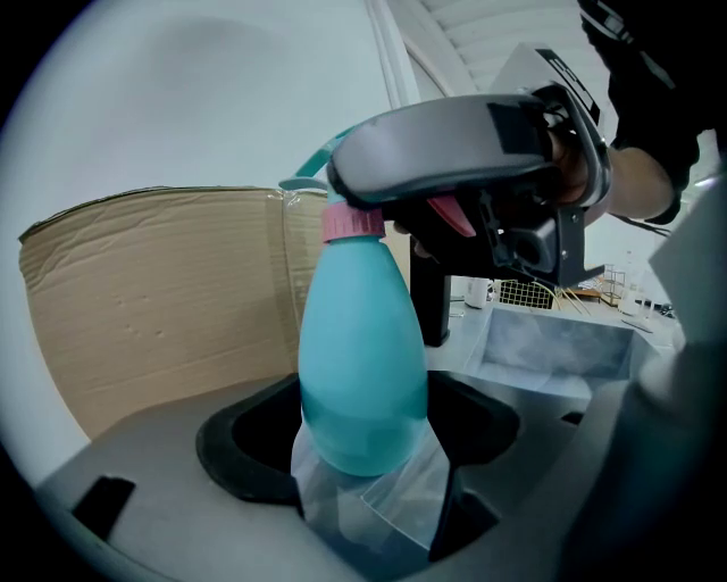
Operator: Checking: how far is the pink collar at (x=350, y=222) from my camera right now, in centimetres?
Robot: 6.5 centimetres.
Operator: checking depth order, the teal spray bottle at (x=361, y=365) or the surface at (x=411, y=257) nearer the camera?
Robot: The teal spray bottle at (x=361, y=365).
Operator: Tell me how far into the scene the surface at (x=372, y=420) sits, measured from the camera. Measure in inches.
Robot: 2.4 inches.
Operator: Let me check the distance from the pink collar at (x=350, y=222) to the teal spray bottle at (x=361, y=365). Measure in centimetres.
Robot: 5.6 centimetres.
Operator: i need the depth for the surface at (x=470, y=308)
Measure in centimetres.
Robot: 37.3 centimetres.
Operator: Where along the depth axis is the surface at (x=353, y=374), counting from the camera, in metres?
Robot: 0.062 metres.
